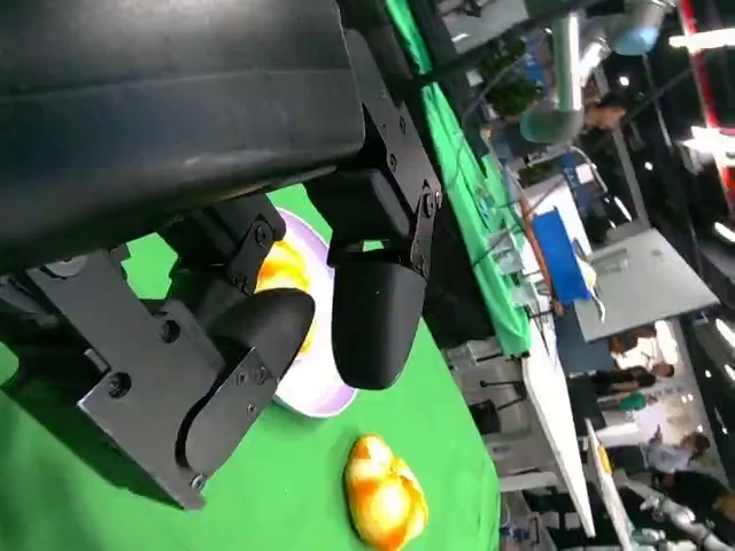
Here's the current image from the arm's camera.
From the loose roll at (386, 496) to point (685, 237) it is 486.0 centimeters.
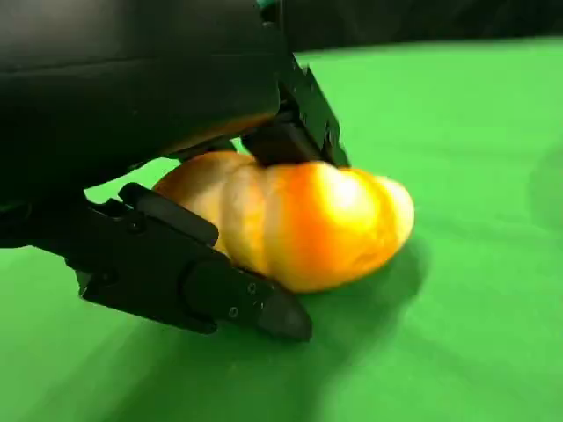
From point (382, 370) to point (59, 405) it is 10.7 centimeters.
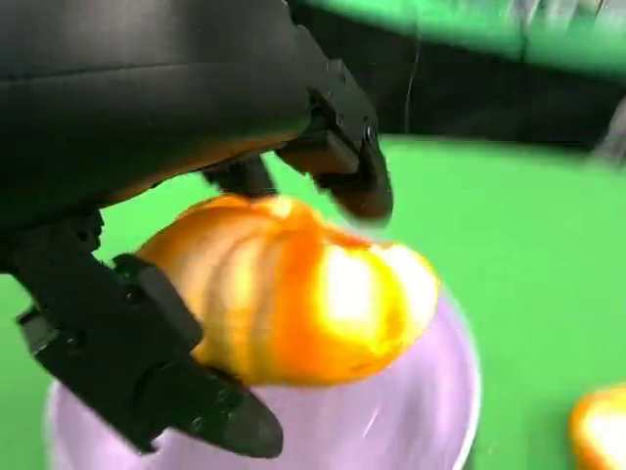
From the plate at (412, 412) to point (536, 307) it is 12.5 centimeters.
